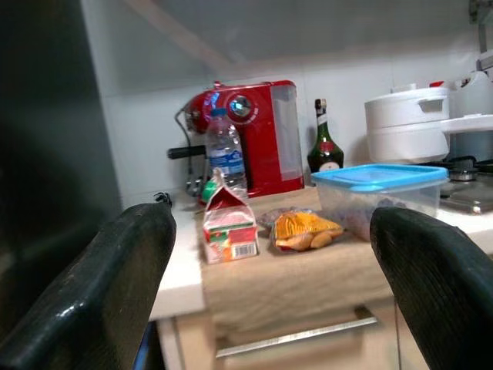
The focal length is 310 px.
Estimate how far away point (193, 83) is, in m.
0.87
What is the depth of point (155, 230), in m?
0.09
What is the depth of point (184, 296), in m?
0.36
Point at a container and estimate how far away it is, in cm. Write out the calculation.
Position in the image: (351, 192)
Endpoints: (322, 209), (439, 191)
Span in pixels = √((439 - 322)² + (209 - 191)²) = 118 px
Physical span ≈ 15.6 cm
Depth = focal length · physical span / span in pixels = 310 · 15.6 / 118 = 41.0 cm
